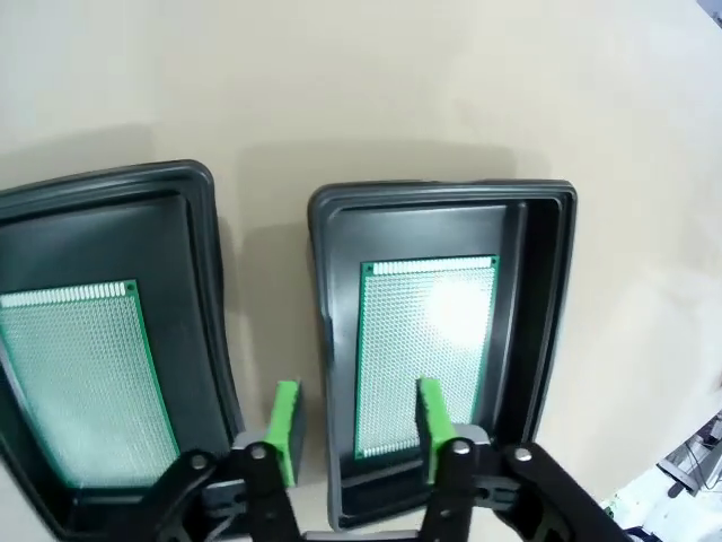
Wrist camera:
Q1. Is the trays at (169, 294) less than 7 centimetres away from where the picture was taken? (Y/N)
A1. N

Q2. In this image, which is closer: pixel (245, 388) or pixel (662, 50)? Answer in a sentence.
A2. From the camera's viewpoint, the closer of pixel (245, 388) and pixel (662, 50) is pixel (245, 388).

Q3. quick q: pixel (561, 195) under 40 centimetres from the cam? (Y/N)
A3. Y

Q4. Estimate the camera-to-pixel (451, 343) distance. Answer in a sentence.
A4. Pixel (451, 343) has a depth from the camera of 22.4 centimetres.

